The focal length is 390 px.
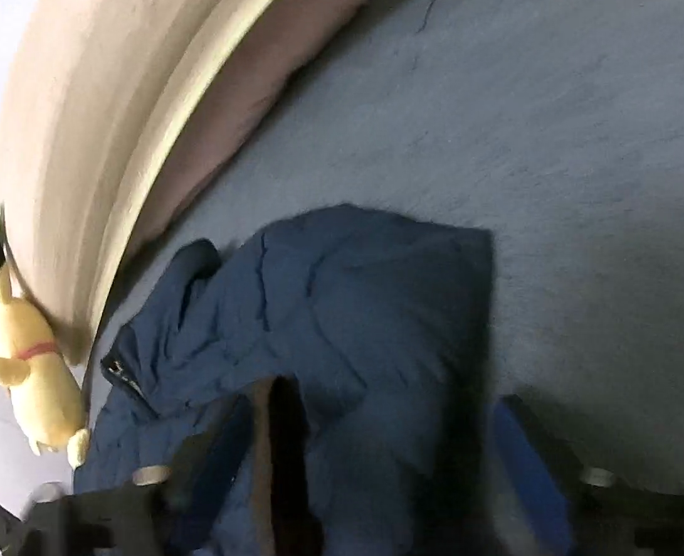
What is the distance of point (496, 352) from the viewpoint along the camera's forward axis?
0.405ft

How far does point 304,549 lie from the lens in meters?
0.09

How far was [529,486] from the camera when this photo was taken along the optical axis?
73 mm

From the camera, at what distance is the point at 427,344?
11.4 cm

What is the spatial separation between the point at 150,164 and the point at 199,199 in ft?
0.28

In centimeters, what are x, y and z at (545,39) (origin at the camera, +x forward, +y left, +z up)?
(16.4, -11.1, 13.6)

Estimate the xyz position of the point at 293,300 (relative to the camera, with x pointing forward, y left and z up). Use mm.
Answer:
(165, 21, -10)

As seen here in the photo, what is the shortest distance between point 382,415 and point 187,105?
35.4cm

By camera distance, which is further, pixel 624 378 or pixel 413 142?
pixel 413 142

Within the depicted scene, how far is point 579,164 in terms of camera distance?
0.415 feet

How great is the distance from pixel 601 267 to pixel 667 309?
0.091 ft

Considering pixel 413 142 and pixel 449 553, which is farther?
pixel 413 142

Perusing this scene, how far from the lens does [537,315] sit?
118mm

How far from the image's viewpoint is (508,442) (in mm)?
88

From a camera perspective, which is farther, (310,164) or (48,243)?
(48,243)

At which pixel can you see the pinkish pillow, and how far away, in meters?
(288,59), 0.375 meters

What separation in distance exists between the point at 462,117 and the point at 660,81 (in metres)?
0.11

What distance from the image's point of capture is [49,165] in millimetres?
356
